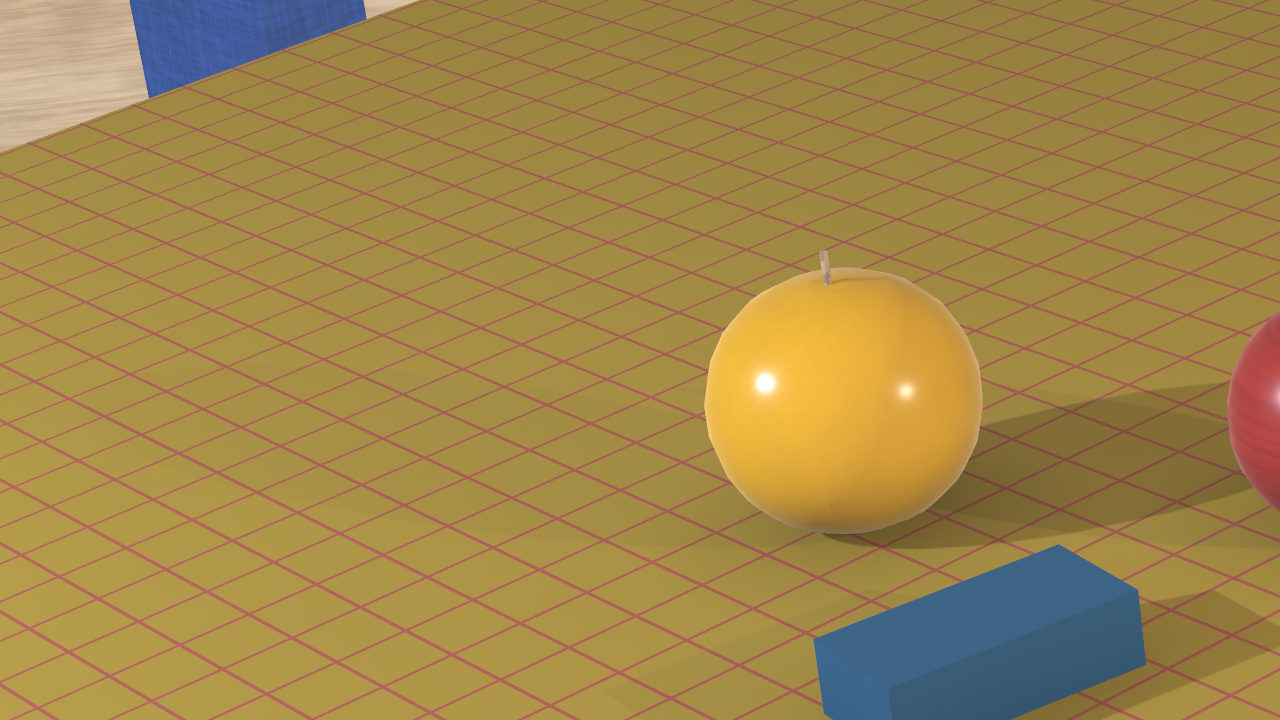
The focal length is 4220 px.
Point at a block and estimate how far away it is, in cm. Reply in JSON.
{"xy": [986, 645], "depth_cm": 115.3}
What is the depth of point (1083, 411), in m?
1.340
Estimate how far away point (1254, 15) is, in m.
1.657
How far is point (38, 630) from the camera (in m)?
1.302
